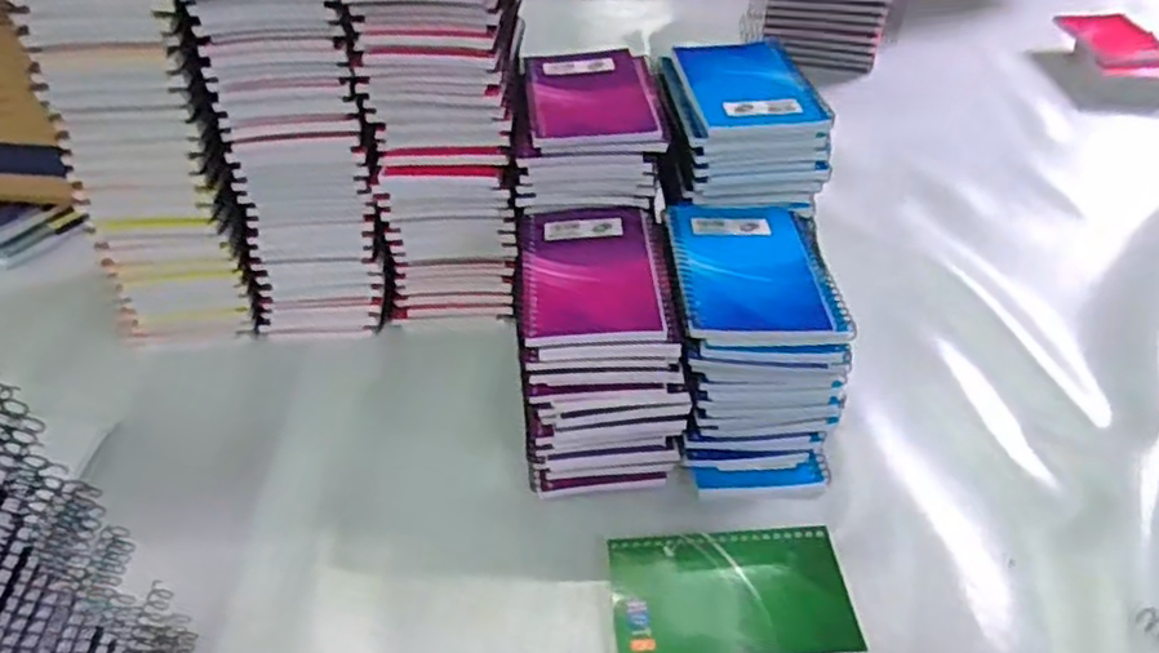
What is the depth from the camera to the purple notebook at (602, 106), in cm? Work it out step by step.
Opposite edges: (526, 103), (659, 103)
True span across the view ≈ 9.2 cm
Span in pixels = 659 − 526 = 133 px
Focal length ≈ 840 px
Distance from the camera = focal length × true span ÷ span in pixels = 840 × 9.2 ÷ 133 = 58.1 cm
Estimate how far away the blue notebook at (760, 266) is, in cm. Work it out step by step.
Opposite edges: (666, 210), (853, 335)
True span across the view ≈ 13.9 cm
Span in pixels = √((853 − 666)² + (335 − 210)²) = 225 px
Distance from the camera = focal length × true span ÷ span in pixels = 840 × 13.9 ÷ 225 = 51.9 cm
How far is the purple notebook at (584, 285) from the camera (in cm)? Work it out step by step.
Opposite edges: (518, 288), (668, 288)
True span across the view ≈ 9.2 cm
Span in pixels = 668 − 518 = 150 px
Distance from the camera = focal length × true span ÷ span in pixels = 840 × 9.2 ÷ 150 = 51.5 cm
